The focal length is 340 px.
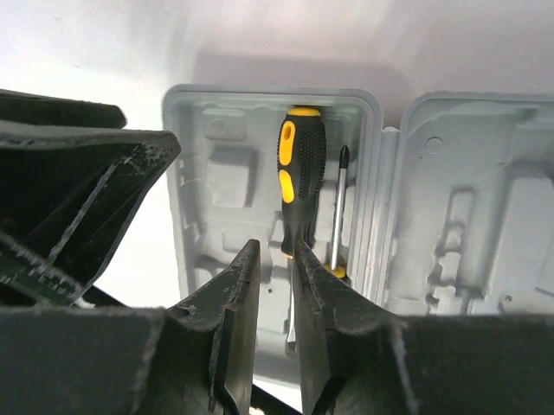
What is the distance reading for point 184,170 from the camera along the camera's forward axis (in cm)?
20.8

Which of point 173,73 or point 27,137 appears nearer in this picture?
point 27,137

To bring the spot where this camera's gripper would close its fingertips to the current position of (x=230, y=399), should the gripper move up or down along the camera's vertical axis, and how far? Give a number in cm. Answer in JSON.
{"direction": "down", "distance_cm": 2.1}

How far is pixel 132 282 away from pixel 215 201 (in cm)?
12.4

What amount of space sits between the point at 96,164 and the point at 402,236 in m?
0.158

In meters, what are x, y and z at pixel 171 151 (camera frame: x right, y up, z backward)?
(-0.052, 0.027, -0.162)

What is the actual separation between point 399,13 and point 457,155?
0.252 feet

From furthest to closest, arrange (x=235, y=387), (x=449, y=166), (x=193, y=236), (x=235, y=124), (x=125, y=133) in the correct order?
(x=193, y=236)
(x=235, y=124)
(x=449, y=166)
(x=125, y=133)
(x=235, y=387)

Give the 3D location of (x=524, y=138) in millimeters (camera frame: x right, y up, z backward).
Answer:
(120, 34, -164)

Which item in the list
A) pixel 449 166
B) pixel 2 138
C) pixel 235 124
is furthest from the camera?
pixel 235 124

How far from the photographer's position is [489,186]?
0.174 m

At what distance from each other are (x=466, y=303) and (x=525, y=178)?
7.5 cm

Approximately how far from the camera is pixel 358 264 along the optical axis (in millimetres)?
192

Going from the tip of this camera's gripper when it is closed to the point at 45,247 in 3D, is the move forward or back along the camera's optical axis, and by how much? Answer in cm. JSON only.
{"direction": "back", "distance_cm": 3.3}

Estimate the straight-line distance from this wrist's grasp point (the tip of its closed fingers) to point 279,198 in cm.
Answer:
6.2

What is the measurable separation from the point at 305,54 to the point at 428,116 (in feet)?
0.239

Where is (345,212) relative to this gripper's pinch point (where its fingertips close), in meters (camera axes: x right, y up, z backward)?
(0.039, 0.014, -0.040)

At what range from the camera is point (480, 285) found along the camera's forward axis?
18.7cm

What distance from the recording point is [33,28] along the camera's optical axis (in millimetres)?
219

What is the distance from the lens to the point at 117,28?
205mm

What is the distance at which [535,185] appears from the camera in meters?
0.162

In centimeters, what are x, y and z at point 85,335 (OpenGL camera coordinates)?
(-1.9, -1.2, -3.2)

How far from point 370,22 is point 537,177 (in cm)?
11.2

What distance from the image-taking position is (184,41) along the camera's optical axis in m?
0.197

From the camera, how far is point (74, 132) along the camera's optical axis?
11.6 cm

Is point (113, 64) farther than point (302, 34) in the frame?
Yes

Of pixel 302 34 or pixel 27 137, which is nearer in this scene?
pixel 27 137
